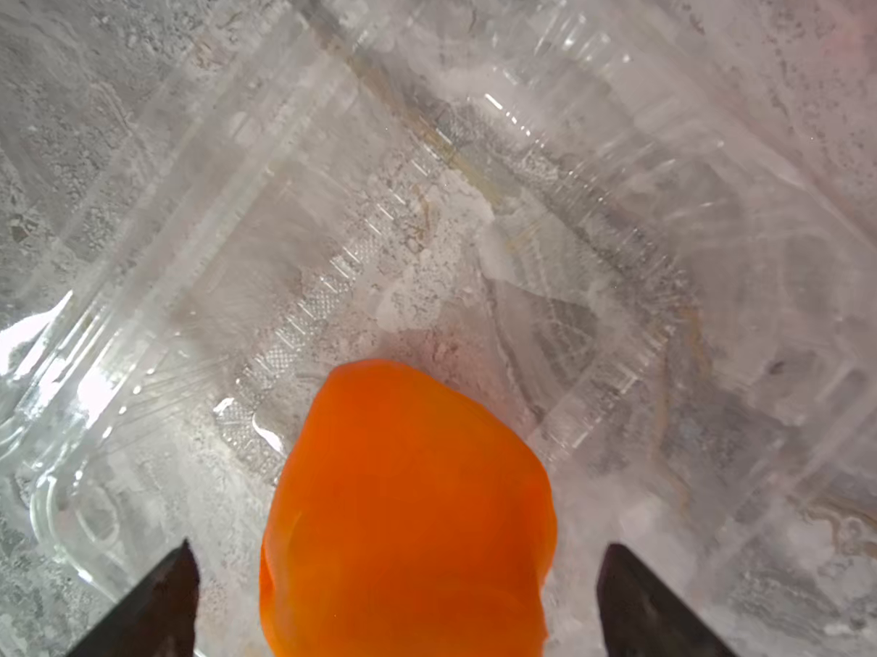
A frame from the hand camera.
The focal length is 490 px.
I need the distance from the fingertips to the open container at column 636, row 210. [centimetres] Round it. 12
